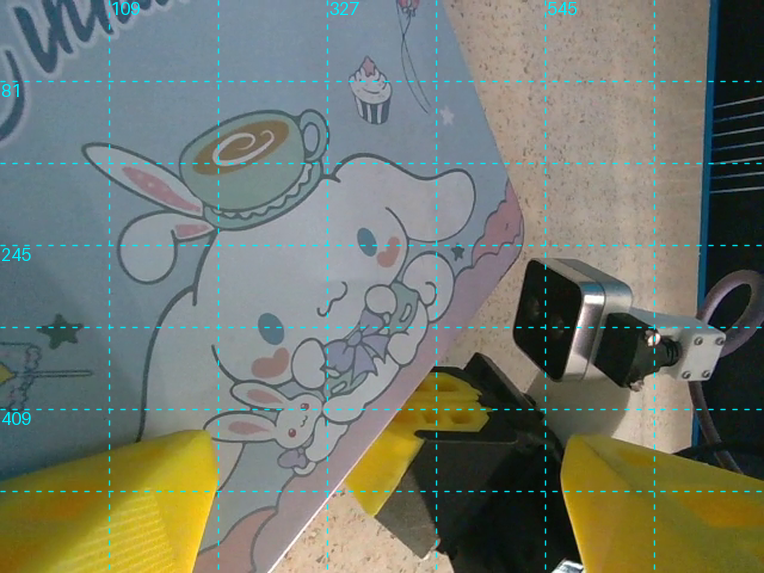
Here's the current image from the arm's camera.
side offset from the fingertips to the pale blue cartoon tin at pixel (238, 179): Left: 0.032 m.
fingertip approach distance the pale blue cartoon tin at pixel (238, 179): 0.030 m.
